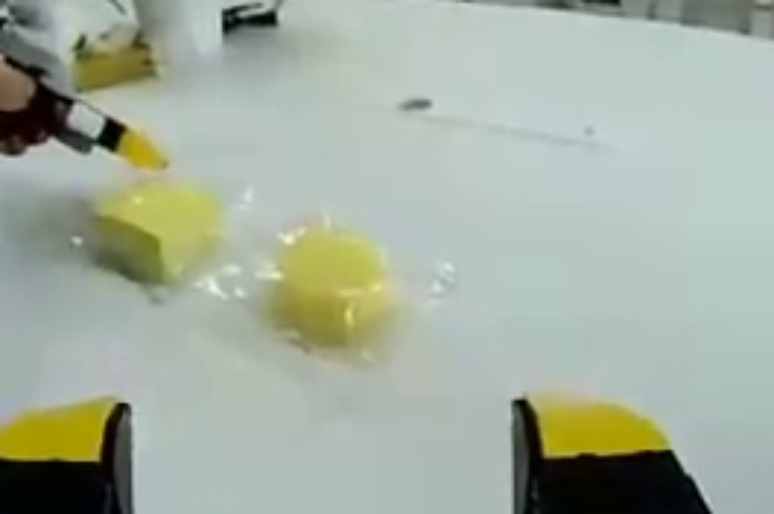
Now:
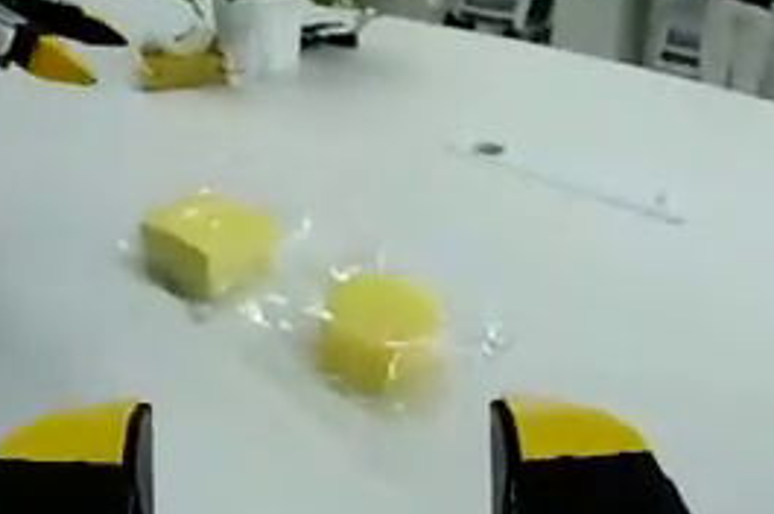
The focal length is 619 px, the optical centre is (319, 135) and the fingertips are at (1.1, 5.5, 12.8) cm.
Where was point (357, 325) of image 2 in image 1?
[310, 283]
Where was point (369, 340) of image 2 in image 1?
[322, 294]
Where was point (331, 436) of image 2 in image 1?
[298, 390]
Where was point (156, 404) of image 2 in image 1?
[131, 402]
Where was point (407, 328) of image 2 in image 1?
[359, 279]
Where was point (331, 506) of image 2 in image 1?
[309, 457]
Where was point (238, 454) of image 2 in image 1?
[212, 420]
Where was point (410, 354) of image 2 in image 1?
[365, 303]
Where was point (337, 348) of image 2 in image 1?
[293, 307]
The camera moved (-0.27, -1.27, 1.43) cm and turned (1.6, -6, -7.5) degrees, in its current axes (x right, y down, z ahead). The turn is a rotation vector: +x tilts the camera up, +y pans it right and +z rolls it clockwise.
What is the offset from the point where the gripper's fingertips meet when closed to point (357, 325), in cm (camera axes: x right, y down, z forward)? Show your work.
In image 1: (310, 283)
Lens distortion: too large to triangulate
Estimated depth ≈ 36.3 cm
Right of the camera ≈ 2.4 cm
Down from the camera ≈ 11.6 cm
From the fingertips = (right, down, depth) - fingertips = (2.4, 11.6, 36.3) - (1.1, 5.5, 12.8) = (1.3, 6.1, 23.5) cm
Is that point where the fingertips would close? no
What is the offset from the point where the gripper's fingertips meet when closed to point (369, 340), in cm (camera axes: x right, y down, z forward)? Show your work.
In image 1: (322, 294)
Lens distortion: too large to triangulate
Estimated depth ≈ 35.0 cm
Right of the camera ≈ 3.0 cm
Down from the camera ≈ 12.1 cm
From the fingertips = (right, down, depth) - fingertips = (3.0, 12.1, 35.0) - (1.1, 5.5, 12.8) = (1.9, 6.6, 22.2) cm
Is that point where the fingertips would close? no
